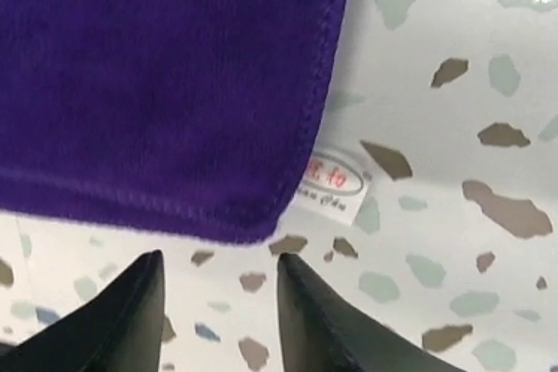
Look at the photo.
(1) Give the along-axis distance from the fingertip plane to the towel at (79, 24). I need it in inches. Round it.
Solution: Approx. 2in.
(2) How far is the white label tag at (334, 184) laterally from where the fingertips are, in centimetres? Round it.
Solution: Probably 4cm right.
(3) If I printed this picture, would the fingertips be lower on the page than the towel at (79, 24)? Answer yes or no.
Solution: Yes.
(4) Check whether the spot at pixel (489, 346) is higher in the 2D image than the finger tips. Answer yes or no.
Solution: No.
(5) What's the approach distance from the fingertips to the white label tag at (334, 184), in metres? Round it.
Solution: Roughly 0.04m ahead of the tips.
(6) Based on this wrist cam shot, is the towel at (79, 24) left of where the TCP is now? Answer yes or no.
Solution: Yes.
